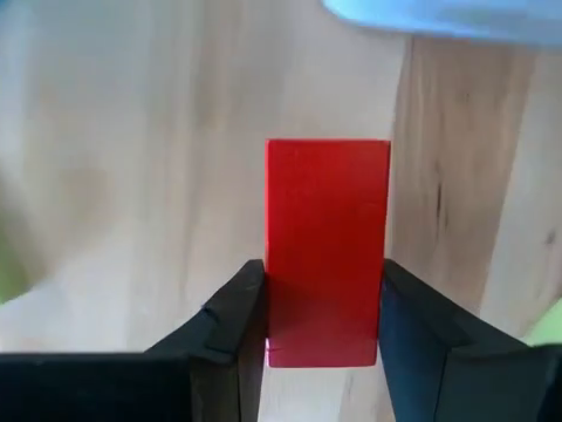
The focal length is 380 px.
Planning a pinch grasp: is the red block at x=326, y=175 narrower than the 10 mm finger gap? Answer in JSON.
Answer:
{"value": false}
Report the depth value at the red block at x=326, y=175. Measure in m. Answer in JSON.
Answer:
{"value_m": 0.085}
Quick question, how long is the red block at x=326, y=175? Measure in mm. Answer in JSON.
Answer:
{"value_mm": 55}
